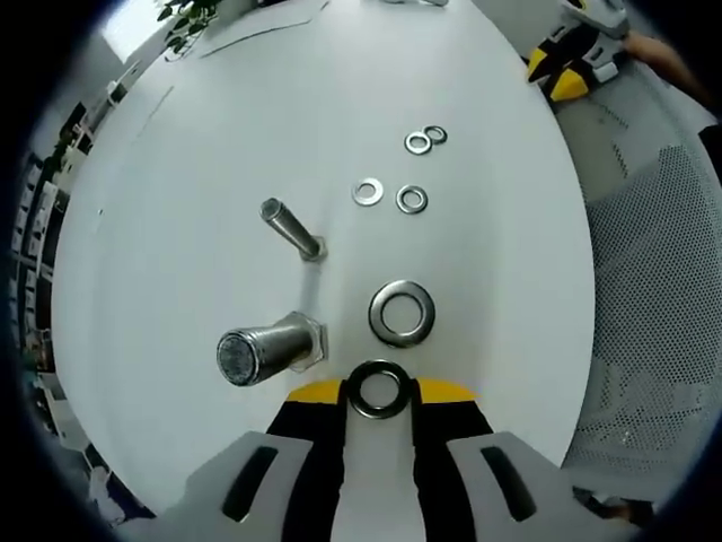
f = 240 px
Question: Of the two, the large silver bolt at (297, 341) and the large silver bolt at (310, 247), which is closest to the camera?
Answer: Should be the large silver bolt at (297, 341).

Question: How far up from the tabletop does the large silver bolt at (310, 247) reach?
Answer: It's 6.4 cm tall.

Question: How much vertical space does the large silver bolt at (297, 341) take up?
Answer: I'd say 7.1 cm.

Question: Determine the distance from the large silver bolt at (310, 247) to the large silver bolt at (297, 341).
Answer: Approximately 4.9 cm.

